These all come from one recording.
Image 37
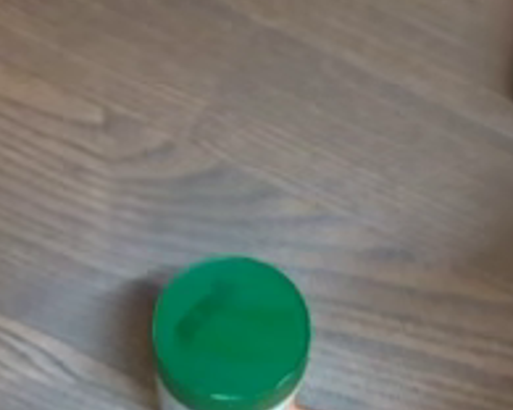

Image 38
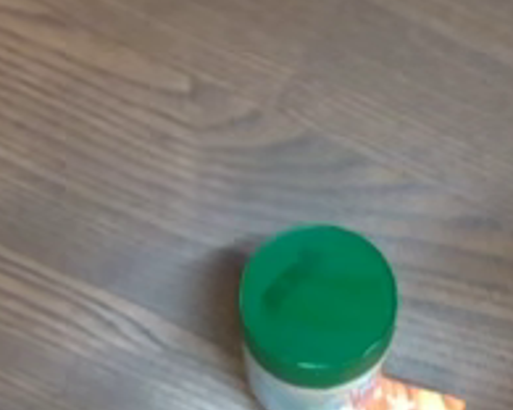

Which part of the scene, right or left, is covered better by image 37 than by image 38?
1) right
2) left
1

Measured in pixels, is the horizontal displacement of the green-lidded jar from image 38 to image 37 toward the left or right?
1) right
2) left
2

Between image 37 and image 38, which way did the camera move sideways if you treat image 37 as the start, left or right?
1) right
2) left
2

